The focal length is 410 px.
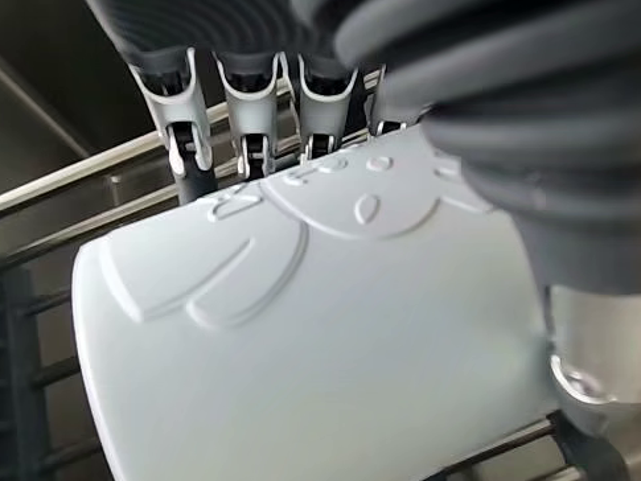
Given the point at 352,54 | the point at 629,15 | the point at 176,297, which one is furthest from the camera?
the point at 176,297

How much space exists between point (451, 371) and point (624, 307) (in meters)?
0.033

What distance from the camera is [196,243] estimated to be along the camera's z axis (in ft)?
0.303

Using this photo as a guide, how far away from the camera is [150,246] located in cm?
9.5

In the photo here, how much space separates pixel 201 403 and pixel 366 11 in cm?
7.5

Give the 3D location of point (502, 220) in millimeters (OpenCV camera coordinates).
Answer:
(41, -5, 92)

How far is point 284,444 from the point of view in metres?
0.081

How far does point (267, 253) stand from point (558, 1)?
0.064 metres

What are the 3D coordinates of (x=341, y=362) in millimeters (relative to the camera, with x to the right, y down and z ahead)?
(4, 25, 83)

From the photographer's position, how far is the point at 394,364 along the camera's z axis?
0.274 ft

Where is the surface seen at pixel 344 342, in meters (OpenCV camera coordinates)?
(0.005, 0.021, 0.084)

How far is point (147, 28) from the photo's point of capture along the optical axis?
7.7 centimetres

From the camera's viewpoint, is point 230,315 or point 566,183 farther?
point 230,315

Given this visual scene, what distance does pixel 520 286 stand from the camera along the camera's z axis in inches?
3.53

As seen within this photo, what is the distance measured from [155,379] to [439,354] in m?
0.058

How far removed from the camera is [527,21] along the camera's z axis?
0.169ft

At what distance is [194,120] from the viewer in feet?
0.434

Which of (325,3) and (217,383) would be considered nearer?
(325,3)

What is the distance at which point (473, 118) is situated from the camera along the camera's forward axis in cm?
6.5

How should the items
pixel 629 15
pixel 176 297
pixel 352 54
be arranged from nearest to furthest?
pixel 629 15 → pixel 352 54 → pixel 176 297

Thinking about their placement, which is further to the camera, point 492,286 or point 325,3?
point 492,286

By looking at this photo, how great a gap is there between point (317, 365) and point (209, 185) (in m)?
0.089
